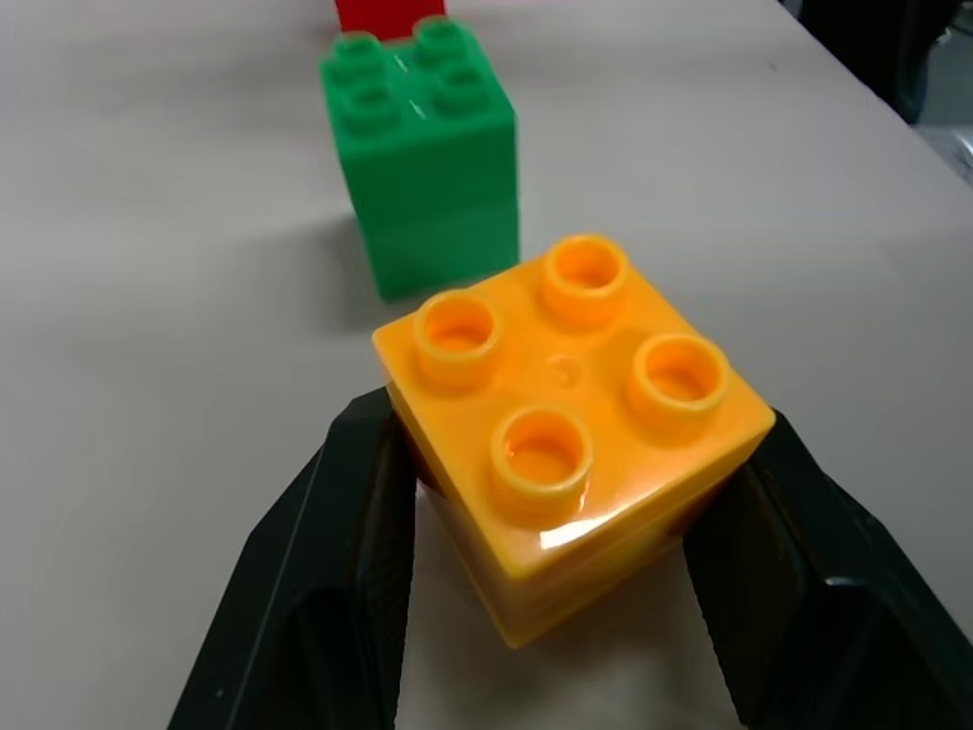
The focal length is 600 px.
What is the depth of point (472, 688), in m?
0.081
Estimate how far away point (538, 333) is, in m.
0.078
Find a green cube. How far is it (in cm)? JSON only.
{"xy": [426, 154], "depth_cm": 10.1}
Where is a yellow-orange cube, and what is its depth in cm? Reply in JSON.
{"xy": [572, 426], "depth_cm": 6.5}
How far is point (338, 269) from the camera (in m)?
0.130
